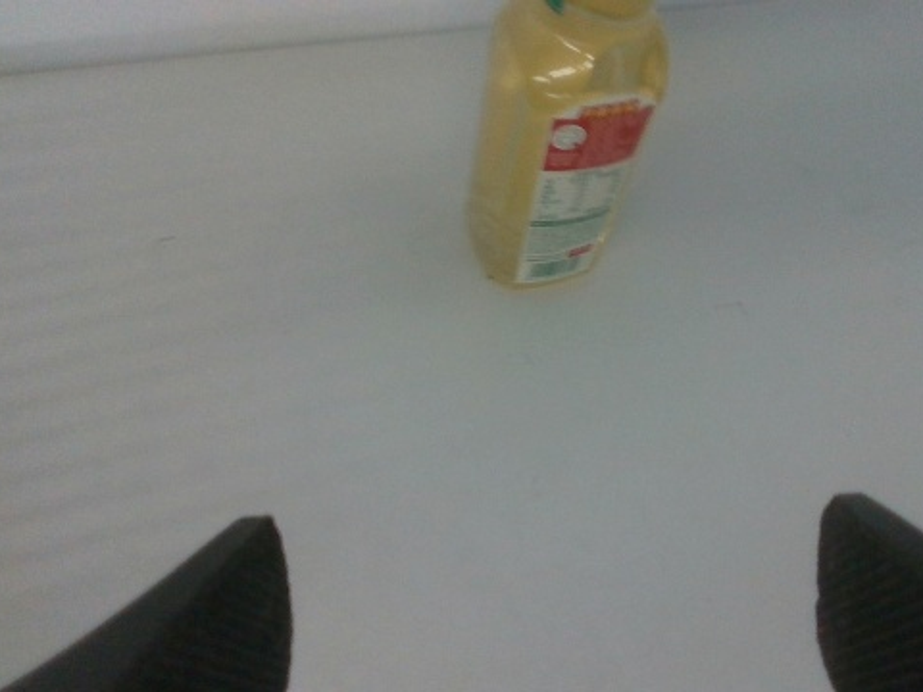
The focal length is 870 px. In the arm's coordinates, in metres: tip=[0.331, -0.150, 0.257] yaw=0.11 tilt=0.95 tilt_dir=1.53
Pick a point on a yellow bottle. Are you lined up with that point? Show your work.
Yellow bottle: at (568, 156)
Spot straight below the gripper: below the image
Offset right in the image ≈ 0.037 m
Offset up in the image ≈ 0.203 m
Image right, in the arm's axes = (cos(yaw), sin(yaw)) = (cos(0.11), sin(0.11)) = (0.994, 0.110)
Image up, in the arm's axes = (-sin(yaw), cos(yaw)) = (-0.110, 0.994)
Move = offset right × image right + offset up × image up = 0.037 × (0.994, 0.110) + 0.203 × (-0.110, 0.994) = (0.014, 0.206) m
Target = tip + move = (0.331, -0.150) + (0.014, 0.206) = (0.345, 0.056) m
Length of the move = √(0.014² + 0.206²) = 0.206 m
Lined up (within 0.02 m)? 0.206 ≥ 0.02, so no
